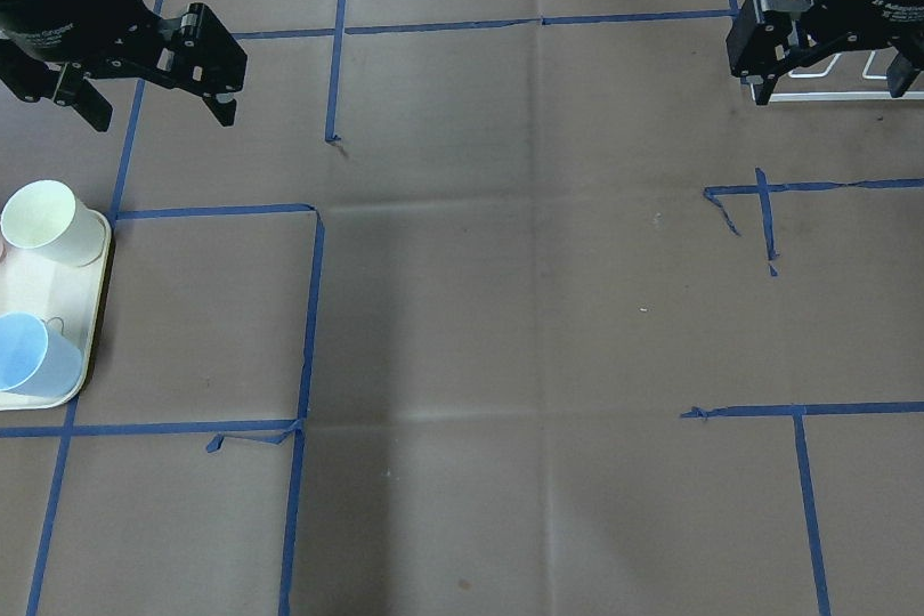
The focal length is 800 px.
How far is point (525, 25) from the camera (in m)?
0.984
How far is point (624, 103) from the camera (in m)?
0.930
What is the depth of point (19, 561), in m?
0.756
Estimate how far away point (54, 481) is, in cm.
78.7
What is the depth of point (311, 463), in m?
0.778
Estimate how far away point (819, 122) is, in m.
0.906
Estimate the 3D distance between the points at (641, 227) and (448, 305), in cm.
22.3
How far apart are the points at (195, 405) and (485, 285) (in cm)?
31.6
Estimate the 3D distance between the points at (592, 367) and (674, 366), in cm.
8.2
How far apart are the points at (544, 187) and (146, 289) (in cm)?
44.8
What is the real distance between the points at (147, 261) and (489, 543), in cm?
47.7
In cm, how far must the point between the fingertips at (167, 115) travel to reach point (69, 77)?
8.0
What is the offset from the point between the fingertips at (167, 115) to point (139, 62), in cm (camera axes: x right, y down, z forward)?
2.0, -2.3, -8.2
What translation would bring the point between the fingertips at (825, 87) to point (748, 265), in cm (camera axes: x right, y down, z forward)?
2.8, 14.4, 28.4
